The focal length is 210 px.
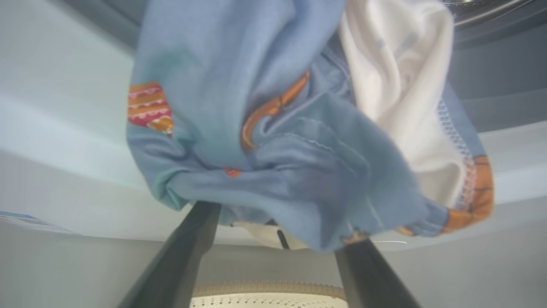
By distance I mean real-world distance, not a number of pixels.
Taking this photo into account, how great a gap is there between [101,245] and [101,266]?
0.097 feet

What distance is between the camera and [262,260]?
33.6 cm

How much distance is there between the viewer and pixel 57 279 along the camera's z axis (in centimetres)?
26.4

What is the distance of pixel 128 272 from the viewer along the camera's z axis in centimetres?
29.1

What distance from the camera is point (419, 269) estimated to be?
1.269ft

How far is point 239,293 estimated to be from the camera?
0.684ft

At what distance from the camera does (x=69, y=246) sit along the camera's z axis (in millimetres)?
288

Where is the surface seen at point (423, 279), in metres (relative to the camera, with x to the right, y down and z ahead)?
(0.284, 0.248, 0.377)

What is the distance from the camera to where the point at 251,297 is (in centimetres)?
21.7

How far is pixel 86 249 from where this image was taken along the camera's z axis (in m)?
0.29

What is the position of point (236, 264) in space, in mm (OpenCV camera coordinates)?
(-59, 186, 330)

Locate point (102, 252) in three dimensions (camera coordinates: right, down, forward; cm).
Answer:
(-25.1, 15.4, 29.5)

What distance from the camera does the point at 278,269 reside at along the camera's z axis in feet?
1.09
